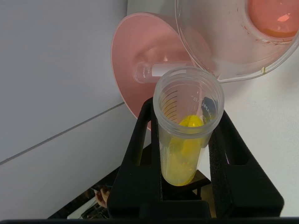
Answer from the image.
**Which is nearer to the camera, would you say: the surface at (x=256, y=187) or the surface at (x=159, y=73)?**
The surface at (x=256, y=187).

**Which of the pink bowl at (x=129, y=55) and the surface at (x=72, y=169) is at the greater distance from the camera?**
The surface at (x=72, y=169).

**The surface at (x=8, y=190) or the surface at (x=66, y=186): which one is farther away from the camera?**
The surface at (x=66, y=186).

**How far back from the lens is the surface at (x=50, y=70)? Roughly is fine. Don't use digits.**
Thirty centimetres.

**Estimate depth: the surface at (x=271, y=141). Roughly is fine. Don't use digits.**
Twenty-four centimetres.

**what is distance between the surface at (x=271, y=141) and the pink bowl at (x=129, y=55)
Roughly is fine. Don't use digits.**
Twenty-two centimetres.

